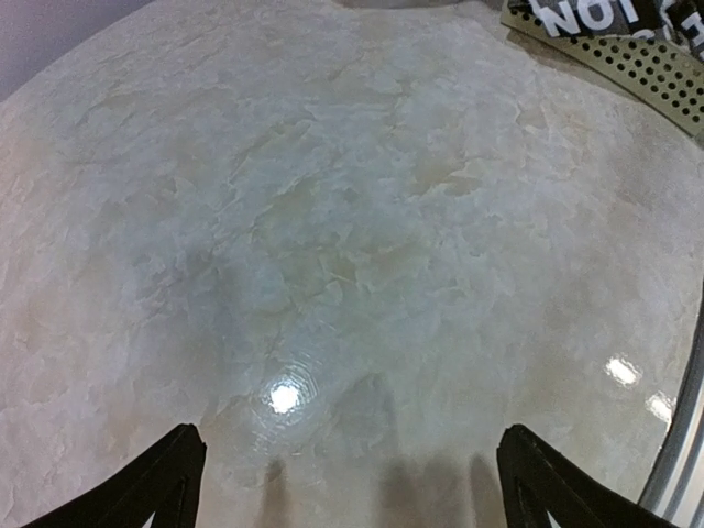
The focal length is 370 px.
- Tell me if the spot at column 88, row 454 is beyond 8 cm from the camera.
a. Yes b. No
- a
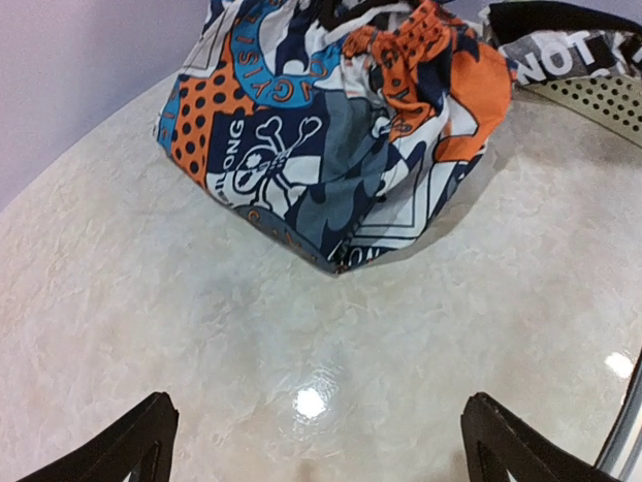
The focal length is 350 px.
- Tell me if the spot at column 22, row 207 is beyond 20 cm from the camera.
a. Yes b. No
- a
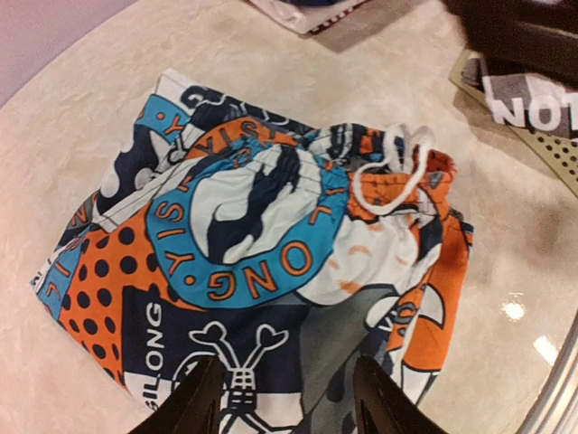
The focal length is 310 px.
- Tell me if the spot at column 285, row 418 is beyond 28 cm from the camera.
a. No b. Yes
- a
